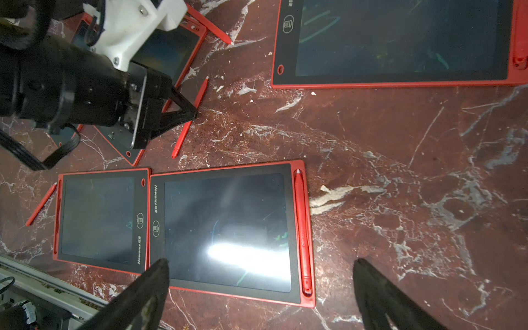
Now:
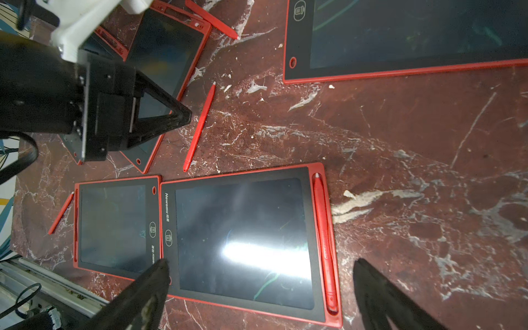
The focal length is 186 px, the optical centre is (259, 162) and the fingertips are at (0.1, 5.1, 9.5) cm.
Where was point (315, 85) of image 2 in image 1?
[299, 91]
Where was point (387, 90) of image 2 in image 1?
[359, 99]
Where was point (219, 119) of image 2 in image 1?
[210, 117]
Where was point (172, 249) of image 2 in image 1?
[159, 239]
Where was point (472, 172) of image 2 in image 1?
[424, 172]
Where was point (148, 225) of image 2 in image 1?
[136, 216]
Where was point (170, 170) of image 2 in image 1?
[160, 164]
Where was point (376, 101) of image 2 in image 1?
[350, 109]
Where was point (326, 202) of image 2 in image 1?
[305, 196]
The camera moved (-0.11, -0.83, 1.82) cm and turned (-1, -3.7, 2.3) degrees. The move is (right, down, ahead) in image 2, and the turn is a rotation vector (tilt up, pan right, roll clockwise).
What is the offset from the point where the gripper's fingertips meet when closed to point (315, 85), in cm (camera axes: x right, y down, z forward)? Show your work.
Same point in image 1: (299, 91)
Lens distortion: small
Corrected for the turn = (299, 91) rotated by (1, 3.7, -2.3) degrees = (309, 84)
Shift in x = 309 - 315 = -6 px, too small to triangulate
Depth by eye ≈ 19.3 cm
Right of the camera ≈ 5.9 cm
Down from the camera ≈ -7.5 cm
Offset = (right, down, depth) - fingertips = (5.9, -7.5, 19.3) - (0.1, 5.1, 9.5) = (5.8, -12.6, 9.8) cm
Between the fingers? no
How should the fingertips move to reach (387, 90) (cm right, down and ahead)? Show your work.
Same point in image 1: (359, 99)
Lens distortion: small
Corrected for the turn = (359, 99) rotated by (1, 3.7, -2.3) degrees = (373, 88)
Shift in x = 373 - 387 = -14 px
Pixels from centre = 373 - 259 = 114 px
Depth = (focal length * move right - pixels from centre * move ahead) / shift = (186 * (-0.11) - 114 * 1.82) / (-14) = (-20.46 - 207.48) / (-14) = -227.94 / (-14) = 16.3 cm
Right of the camera ≈ 11.2 cm
Down from the camera ≈ -5.9 cm
Offset = (right, down, depth) - fingertips = (11.2, -5.9, 16.3) - (0.1, 5.1, 9.5) = (11.1, -11.0, 6.8) cm
Between the fingers? no
